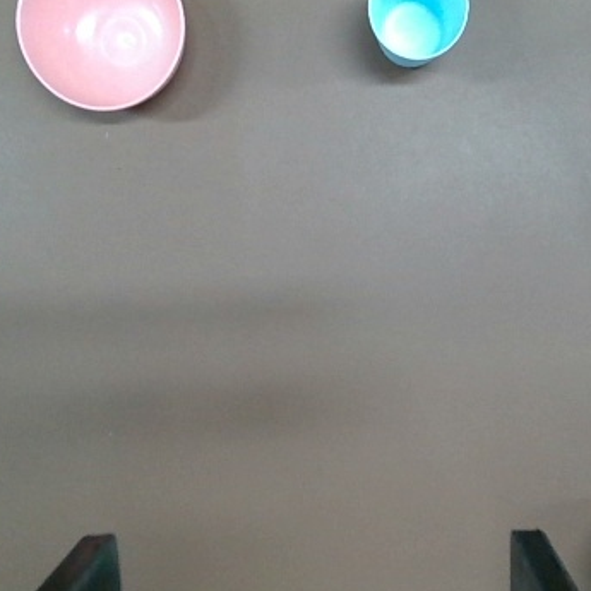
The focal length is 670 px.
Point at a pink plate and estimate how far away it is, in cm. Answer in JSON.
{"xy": [101, 26], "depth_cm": 56.2}
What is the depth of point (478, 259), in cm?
60.1
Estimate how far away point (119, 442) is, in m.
0.62
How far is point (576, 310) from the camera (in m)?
0.61
